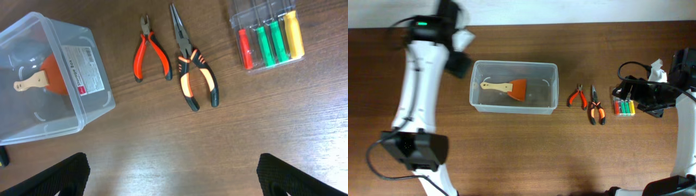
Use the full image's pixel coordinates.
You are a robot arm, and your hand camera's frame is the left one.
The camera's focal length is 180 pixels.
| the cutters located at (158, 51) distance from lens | 11 in |
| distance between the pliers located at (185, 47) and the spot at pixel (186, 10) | 2 in |
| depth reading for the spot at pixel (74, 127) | 11 in |
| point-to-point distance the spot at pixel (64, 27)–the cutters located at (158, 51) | 6 in |
